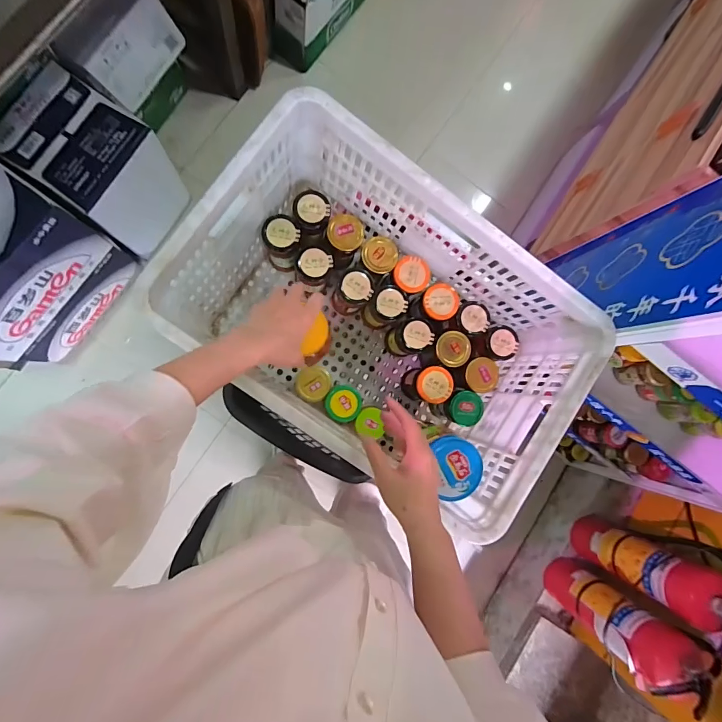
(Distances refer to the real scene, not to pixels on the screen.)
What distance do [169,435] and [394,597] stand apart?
0.741 ft

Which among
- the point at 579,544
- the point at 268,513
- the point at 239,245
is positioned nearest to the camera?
the point at 268,513

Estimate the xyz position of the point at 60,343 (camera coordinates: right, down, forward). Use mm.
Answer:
(-826, -49, 1066)

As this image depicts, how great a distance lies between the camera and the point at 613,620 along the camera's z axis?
904 millimetres

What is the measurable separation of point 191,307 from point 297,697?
0.556 meters

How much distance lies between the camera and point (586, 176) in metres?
1.046

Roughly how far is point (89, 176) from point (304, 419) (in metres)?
0.815

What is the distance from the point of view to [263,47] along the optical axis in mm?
1184

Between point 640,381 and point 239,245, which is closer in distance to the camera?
point 239,245

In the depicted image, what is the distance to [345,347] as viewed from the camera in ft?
2.619

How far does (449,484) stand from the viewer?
23.46 inches

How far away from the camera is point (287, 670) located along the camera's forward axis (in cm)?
20.6

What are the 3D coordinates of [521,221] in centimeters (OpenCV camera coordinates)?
(57.7, -50.1, 138.9)

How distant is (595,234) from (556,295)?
1.319ft

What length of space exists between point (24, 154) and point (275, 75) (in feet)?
2.750

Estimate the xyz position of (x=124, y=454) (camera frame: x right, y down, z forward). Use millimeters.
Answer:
(-182, 72, 297)

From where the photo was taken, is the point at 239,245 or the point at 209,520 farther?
the point at 239,245

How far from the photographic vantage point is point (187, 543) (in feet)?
1.407

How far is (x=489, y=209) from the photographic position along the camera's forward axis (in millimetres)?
1505

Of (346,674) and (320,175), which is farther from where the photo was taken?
(320,175)

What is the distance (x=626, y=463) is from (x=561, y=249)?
23.46 inches

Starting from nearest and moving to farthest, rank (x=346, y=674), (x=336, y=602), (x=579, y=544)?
(x=346, y=674), (x=336, y=602), (x=579, y=544)

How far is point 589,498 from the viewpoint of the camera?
3.992 feet
